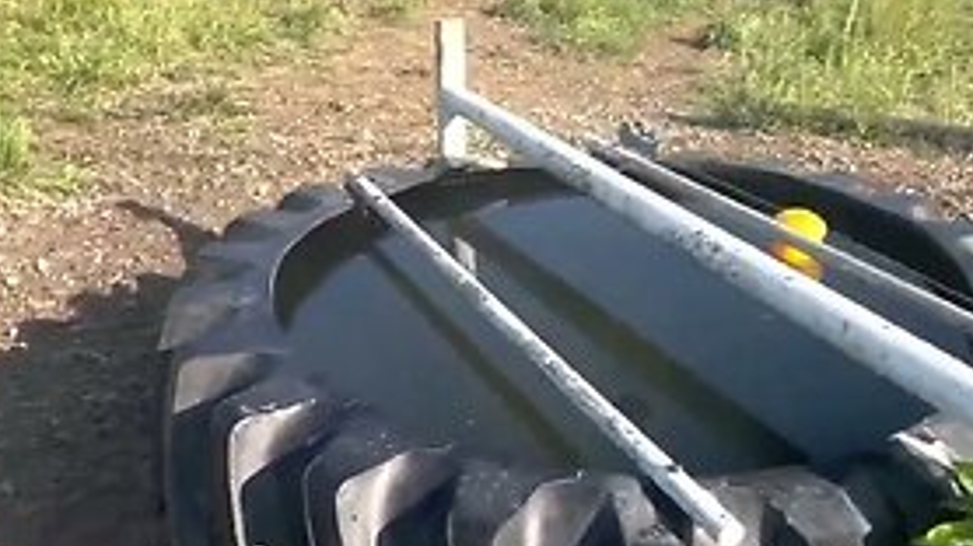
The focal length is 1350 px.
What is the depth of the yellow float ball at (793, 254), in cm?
302.2
